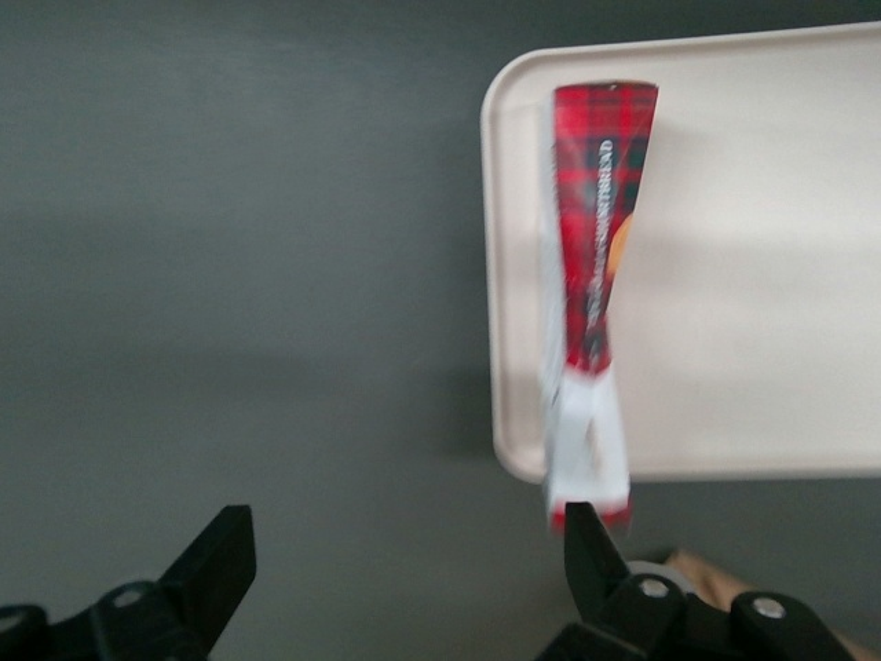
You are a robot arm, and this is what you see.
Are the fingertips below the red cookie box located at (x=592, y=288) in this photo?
Yes

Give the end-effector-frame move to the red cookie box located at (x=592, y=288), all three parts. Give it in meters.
Right by 0.075 m, up by 0.062 m and forward by 0.071 m

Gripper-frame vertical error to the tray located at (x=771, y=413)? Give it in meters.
Down by 0.029 m

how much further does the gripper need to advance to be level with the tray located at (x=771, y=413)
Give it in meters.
0.184 m

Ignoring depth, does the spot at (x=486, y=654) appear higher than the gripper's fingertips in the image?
No

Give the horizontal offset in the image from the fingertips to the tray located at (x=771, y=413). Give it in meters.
Right by 0.229 m

